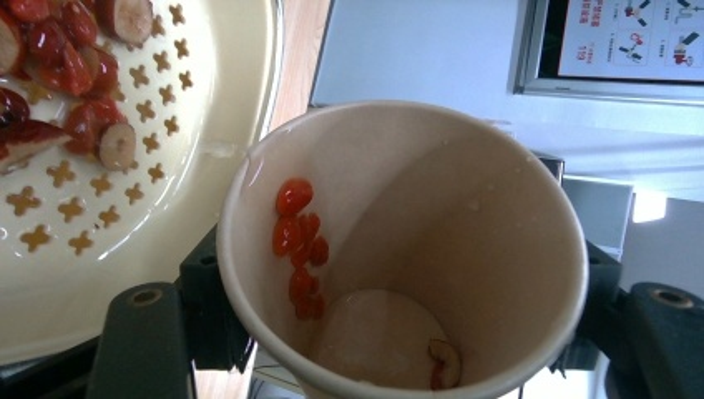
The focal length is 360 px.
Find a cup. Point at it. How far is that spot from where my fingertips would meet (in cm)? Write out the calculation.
Where the fingertips would meet: at (379, 220), depth: about 11.2 cm
Cup: at (454, 270), depth: about 11.6 cm
Forward = object depth - fingertip depth = 11.6 - 11.2 = 0.4 cm
Right of the fingertips: about 2.4 cm
Down from the fingertips: about 1.6 cm
Total distance = sqrt(forward^2 + right^2 + down^2) = sqrt(0.4^2 + 2.4^2 + 1.6^2) = 2.9 cm
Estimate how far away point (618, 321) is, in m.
0.07
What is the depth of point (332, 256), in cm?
12.7
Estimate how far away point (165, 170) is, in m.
0.13
